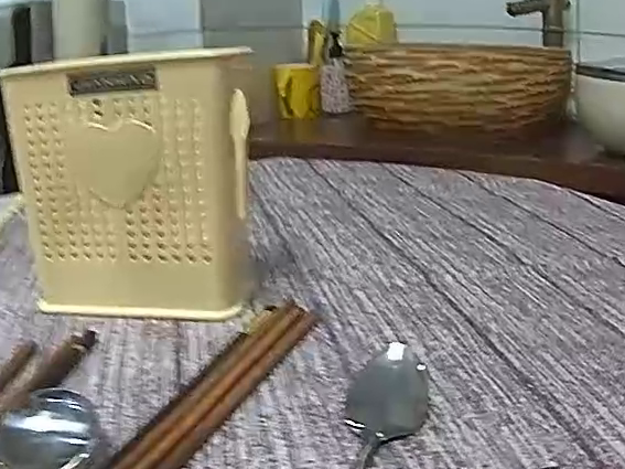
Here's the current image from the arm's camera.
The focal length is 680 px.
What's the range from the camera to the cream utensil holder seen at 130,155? About 37.1 cm.
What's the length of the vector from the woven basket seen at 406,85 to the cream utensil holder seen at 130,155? About 67.0 cm.
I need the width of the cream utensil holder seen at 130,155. About 13.7 cm.
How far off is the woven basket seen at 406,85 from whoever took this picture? About 93.1 cm.
